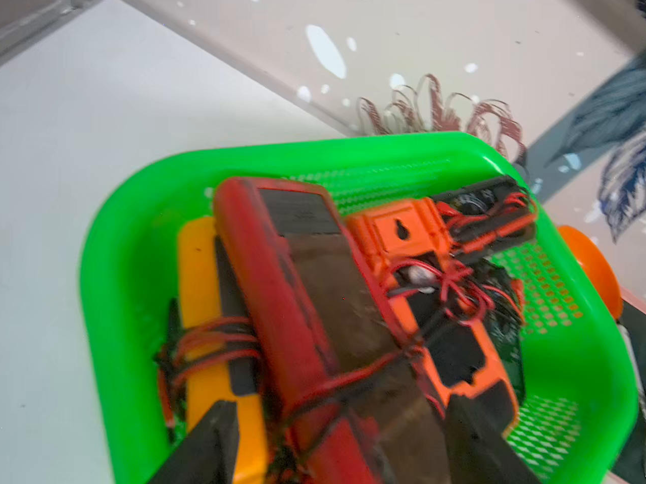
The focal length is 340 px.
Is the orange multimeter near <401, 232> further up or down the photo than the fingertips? up
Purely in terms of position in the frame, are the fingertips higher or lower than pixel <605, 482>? higher
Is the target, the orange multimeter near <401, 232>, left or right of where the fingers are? right
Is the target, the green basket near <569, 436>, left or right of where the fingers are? right
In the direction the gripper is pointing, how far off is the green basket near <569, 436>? 9.3 centimeters
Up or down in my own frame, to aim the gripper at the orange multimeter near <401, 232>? down
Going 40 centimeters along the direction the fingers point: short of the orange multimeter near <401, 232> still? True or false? false
